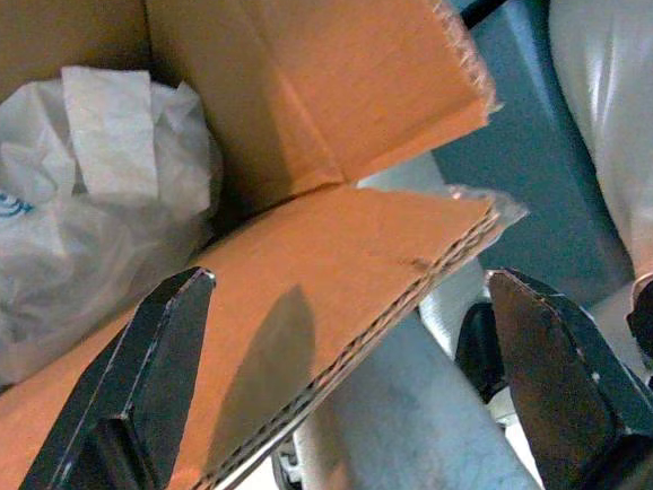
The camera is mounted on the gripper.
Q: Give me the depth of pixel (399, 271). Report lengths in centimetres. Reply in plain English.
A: Pixel (399, 271) has a depth from the camera of 11.4 centimetres.
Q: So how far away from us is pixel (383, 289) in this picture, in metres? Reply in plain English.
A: Pixel (383, 289) is at a depth of 0.111 metres.
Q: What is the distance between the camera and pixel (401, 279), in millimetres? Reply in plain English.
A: Along the camera's viewing axis, pixel (401, 279) is 110 millimetres out.
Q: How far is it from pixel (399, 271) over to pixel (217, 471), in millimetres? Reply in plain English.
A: The straight-line distance between pixel (399, 271) and pixel (217, 471) is 60 millimetres.
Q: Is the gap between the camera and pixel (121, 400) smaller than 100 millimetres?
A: Yep
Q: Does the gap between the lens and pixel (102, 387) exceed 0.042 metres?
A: Yep
